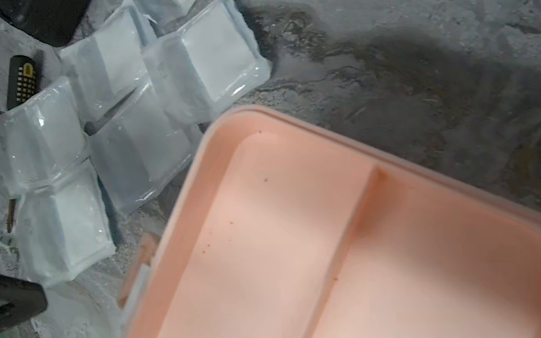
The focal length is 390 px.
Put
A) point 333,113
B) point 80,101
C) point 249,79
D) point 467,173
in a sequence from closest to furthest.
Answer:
1. point 467,173
2. point 333,113
3. point 249,79
4. point 80,101

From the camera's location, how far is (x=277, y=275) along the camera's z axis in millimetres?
193

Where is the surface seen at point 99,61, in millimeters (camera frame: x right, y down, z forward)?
(-184, -107, 389)

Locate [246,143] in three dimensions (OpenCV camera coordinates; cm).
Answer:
(-1.5, -1.3, 21.1)

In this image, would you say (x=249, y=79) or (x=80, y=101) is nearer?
(x=249, y=79)

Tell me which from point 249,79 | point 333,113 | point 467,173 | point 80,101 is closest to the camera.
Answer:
point 467,173

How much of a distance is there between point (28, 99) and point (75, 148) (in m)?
0.090

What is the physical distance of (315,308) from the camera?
0.182m

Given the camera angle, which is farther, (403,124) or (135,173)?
(135,173)

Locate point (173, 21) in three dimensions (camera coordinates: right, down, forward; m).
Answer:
(-0.098, -0.136, 0.370)

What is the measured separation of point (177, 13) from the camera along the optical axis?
14.52 inches

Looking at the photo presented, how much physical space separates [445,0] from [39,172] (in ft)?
1.305

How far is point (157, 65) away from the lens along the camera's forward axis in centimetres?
36.4

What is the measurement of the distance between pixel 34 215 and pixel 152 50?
196mm

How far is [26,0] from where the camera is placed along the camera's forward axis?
36.5cm

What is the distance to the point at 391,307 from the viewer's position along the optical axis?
0.578 feet

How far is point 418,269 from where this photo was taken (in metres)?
0.175

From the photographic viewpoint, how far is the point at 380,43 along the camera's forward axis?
0.994ft

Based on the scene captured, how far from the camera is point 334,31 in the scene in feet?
1.037

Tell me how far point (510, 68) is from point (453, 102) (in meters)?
0.038

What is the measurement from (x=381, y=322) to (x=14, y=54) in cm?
45.0

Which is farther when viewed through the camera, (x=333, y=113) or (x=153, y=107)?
(x=153, y=107)

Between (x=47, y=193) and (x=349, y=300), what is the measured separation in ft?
1.090
